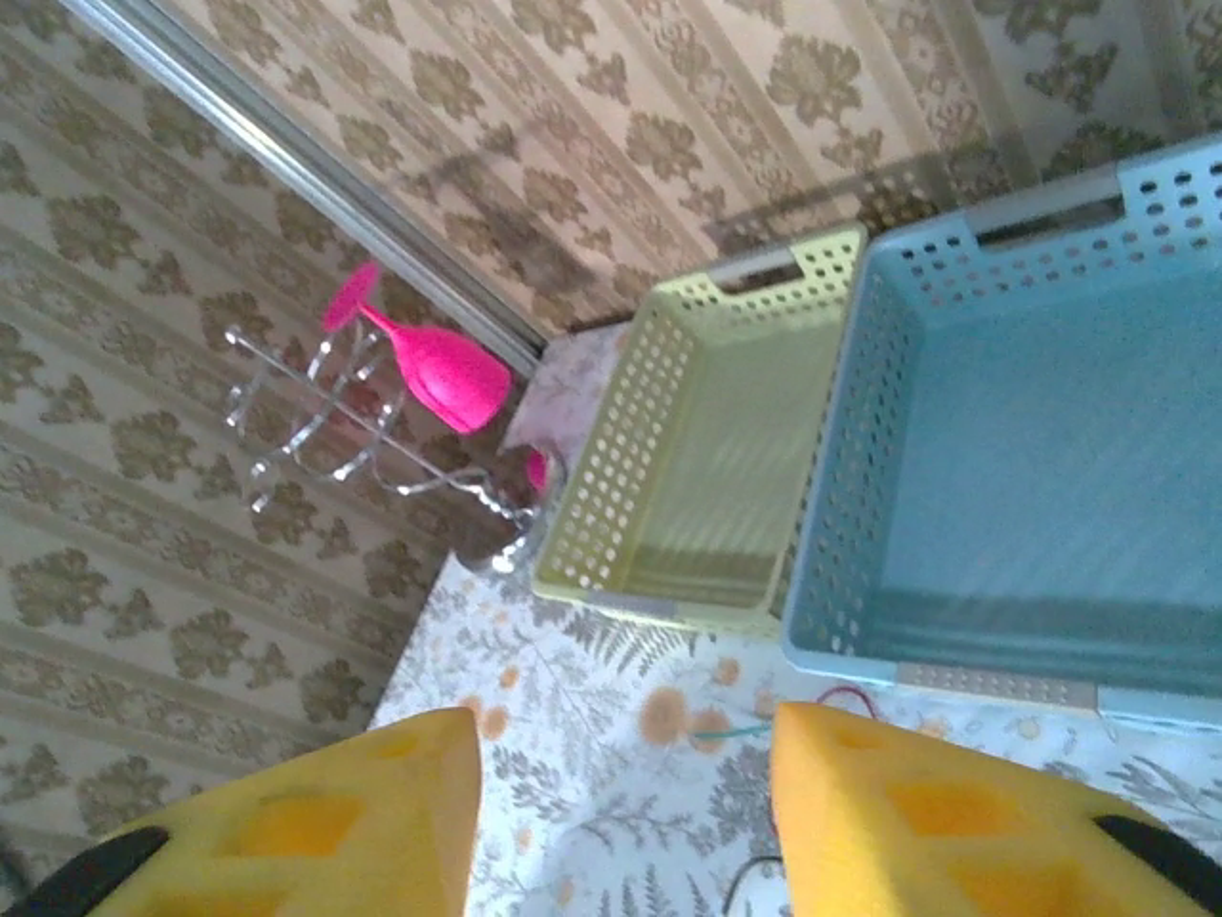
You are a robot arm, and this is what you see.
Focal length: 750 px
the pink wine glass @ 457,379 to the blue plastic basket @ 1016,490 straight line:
0.485 m
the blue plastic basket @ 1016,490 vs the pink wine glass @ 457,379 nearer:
The blue plastic basket
